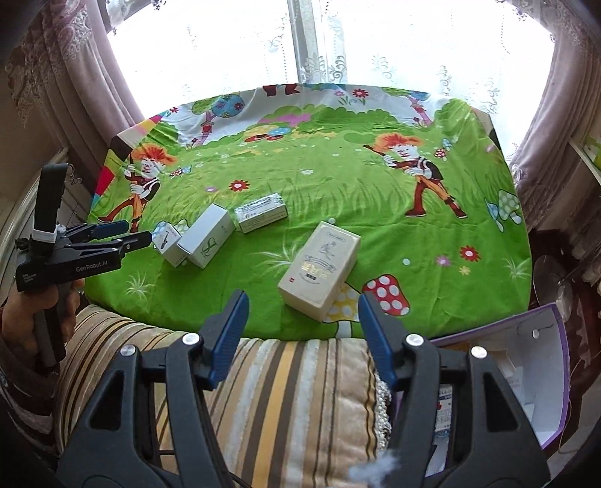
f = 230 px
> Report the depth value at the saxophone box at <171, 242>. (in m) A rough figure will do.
0.29 metres
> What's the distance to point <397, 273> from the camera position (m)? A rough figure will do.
0.27 metres
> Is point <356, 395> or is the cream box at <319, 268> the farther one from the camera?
The cream box at <319, 268>
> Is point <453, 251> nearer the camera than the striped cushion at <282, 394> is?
No
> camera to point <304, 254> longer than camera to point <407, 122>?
No
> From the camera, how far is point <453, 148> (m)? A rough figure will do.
0.39 metres
